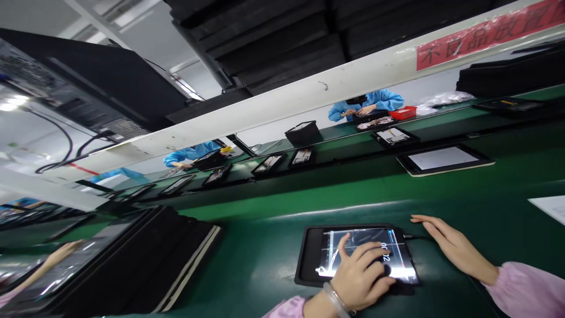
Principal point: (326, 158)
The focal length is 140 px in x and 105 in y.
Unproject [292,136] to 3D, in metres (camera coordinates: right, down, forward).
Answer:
(-0.247, -0.212, 1.013)

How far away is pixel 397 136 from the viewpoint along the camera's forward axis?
0.718 metres

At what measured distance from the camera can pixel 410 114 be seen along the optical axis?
882mm

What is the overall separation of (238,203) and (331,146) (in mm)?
605

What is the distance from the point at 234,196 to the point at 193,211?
0.621 feet

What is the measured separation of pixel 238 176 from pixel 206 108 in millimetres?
848

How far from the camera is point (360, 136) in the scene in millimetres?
844

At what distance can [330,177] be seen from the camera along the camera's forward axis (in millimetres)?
588

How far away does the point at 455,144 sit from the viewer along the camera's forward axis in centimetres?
56.2

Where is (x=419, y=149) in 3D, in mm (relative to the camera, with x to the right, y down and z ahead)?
(402, -49, 597)

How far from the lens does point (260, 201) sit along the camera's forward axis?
1.967ft

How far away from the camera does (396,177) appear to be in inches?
19.98

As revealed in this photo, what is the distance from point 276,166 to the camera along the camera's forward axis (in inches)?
33.96

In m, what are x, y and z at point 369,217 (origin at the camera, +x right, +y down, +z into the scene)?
(0.125, 0.226, 0.397)

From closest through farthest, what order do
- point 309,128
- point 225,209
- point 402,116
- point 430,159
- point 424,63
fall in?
point 424,63 → point 430,159 → point 225,209 → point 402,116 → point 309,128

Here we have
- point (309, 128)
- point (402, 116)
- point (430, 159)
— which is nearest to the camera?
point (430, 159)

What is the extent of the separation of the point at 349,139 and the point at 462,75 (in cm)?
96.8

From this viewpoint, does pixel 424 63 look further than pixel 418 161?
No

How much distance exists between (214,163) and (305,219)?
1275 mm

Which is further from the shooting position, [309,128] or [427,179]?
[309,128]

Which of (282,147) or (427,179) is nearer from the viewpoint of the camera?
(427,179)

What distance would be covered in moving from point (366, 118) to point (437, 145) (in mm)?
625

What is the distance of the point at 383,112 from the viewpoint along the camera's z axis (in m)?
1.062
